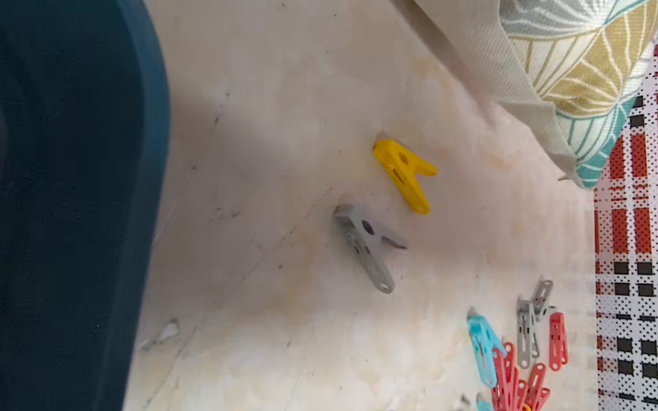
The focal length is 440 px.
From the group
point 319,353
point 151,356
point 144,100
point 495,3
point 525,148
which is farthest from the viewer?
point 525,148

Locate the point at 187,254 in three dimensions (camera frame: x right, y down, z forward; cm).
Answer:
(-5.1, 1.7, 18.1)

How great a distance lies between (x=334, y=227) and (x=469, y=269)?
0.488ft

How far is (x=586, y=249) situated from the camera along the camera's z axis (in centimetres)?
56.7

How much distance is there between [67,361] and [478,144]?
31.4cm

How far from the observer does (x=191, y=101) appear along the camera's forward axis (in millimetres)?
184

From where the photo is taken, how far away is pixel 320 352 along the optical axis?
8.77 inches

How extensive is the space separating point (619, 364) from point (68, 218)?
2.440ft

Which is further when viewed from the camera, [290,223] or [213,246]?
[290,223]

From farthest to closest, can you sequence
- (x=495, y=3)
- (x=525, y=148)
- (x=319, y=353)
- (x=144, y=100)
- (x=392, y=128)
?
(x=525, y=148)
(x=392, y=128)
(x=319, y=353)
(x=495, y=3)
(x=144, y=100)

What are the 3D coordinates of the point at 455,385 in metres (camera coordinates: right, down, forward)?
(0.092, 0.121, 0.309)

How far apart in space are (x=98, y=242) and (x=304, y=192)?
0.121 meters

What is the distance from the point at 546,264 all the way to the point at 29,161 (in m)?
0.455

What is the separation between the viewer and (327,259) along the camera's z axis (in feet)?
0.749

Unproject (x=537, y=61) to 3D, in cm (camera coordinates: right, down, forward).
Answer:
(11.3, -7.3, 22.0)

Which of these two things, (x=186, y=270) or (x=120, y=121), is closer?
(x=120, y=121)

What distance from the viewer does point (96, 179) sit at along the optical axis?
0.369ft

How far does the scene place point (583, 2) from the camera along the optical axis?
0.613ft

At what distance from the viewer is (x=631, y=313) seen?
611 mm

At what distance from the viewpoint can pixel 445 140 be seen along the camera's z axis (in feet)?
1.029

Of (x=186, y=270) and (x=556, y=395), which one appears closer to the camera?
(x=186, y=270)

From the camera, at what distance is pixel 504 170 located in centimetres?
38.4

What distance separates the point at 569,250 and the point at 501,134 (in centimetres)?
22.6
